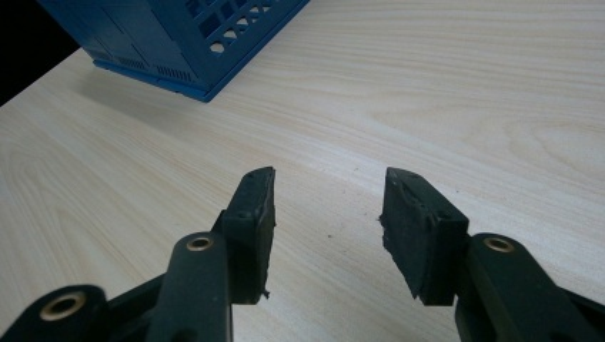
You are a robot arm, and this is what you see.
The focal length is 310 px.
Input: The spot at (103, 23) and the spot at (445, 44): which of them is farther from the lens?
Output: the spot at (103, 23)
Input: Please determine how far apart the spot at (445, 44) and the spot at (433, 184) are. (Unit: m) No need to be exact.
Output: 0.12 meters
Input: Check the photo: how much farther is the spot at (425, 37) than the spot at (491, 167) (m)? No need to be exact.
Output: 0.08 meters
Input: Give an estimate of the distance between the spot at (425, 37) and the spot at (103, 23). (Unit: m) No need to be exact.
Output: 0.29 meters
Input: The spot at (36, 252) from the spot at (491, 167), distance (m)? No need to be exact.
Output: 0.30 meters
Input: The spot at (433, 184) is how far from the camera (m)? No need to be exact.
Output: 0.16 meters
